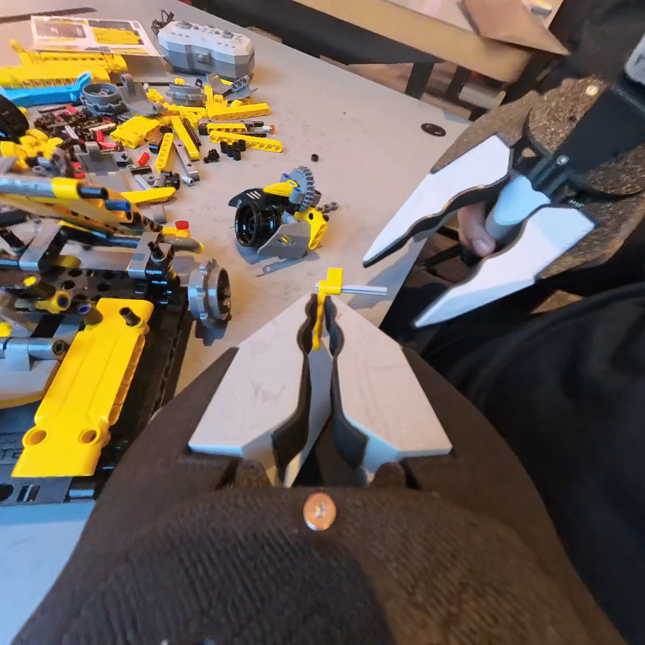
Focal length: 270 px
Q: Say which is nearer to the lens: the small yellow-grey gear assembly at (283,216) or the table at (366,146).
A: the small yellow-grey gear assembly
Q: Say which is nearer to the lens: point (386,349) or the grey axle at (364,289).
A: point (386,349)
Q: Say which is nearer to the lens: point (142,453) or point (348,232).
A: point (142,453)
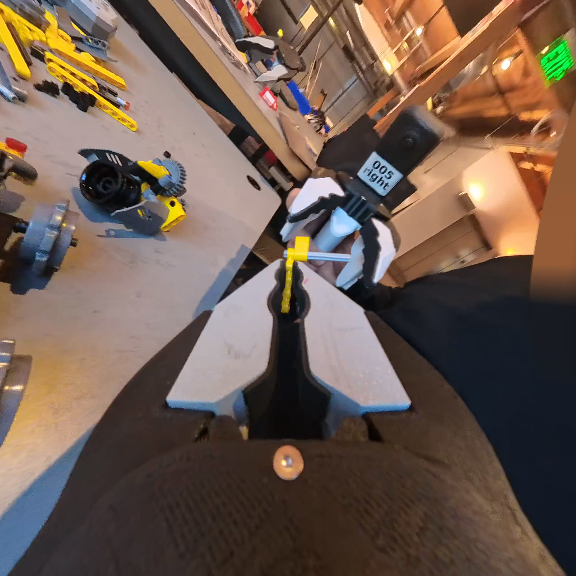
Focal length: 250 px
Q: Say which is nearer to the lens: point (470,108) or the grey table at (120,295).
A: the grey table at (120,295)
Q: Say which is nearer to the lens: the thin grey axle at (328,257) or point (291,359).
A: the thin grey axle at (328,257)
Q: Say which is nearer to the lens: point (432,364) or point (52,435).
A: point (52,435)
